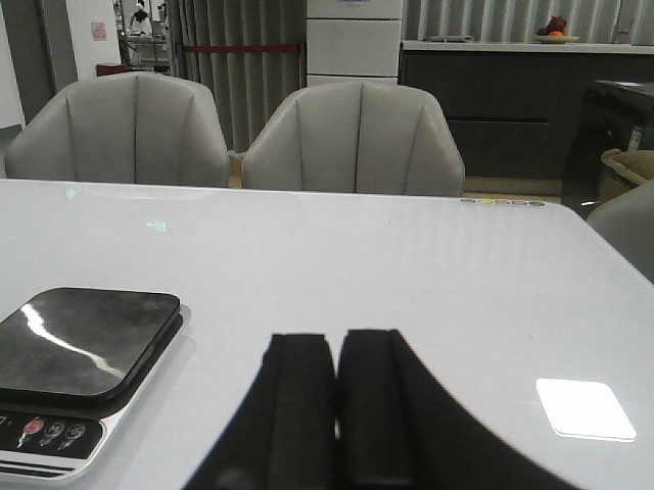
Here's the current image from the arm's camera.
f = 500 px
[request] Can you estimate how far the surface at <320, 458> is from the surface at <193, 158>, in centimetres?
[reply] 110.5 centimetres.
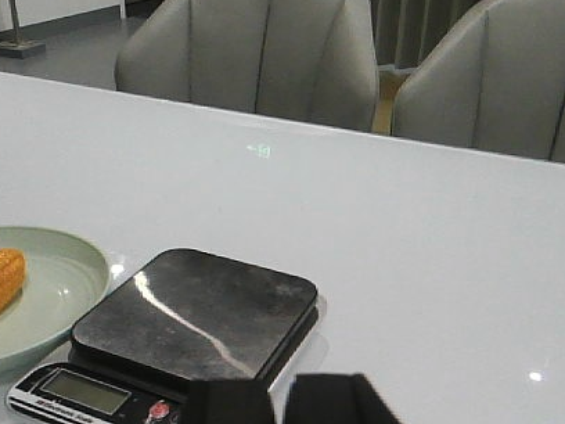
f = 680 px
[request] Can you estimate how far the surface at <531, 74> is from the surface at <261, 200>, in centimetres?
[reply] 61.0 centimetres.
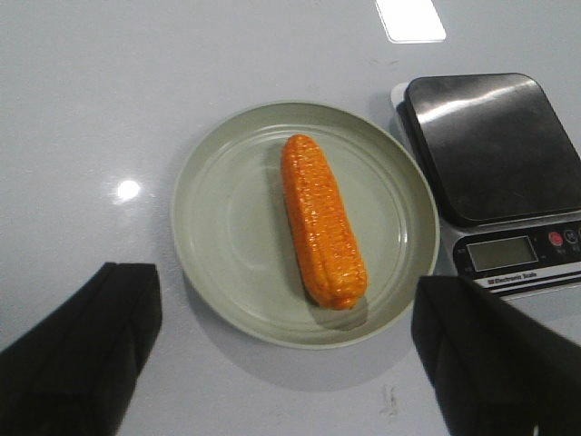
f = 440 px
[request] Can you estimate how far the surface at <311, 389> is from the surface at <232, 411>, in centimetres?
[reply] 5.3 centimetres.
